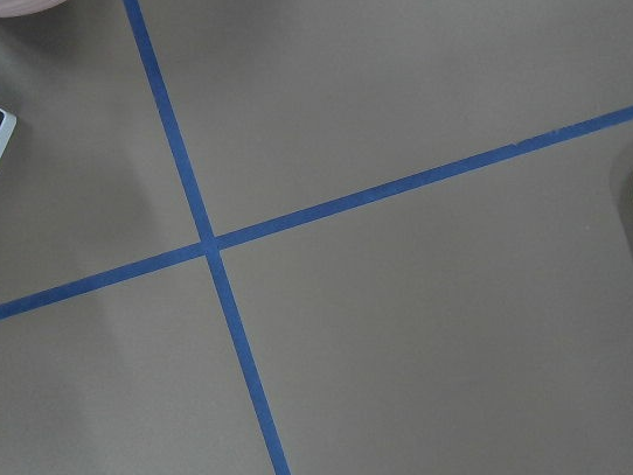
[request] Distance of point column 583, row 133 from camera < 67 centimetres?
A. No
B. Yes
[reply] B.
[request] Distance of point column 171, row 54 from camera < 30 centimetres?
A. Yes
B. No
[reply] B.
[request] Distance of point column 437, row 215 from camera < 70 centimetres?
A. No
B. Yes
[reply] B.
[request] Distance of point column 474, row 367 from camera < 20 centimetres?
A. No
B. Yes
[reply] A.
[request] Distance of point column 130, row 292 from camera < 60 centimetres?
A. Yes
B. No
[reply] A.
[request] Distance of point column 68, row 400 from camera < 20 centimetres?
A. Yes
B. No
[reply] B.
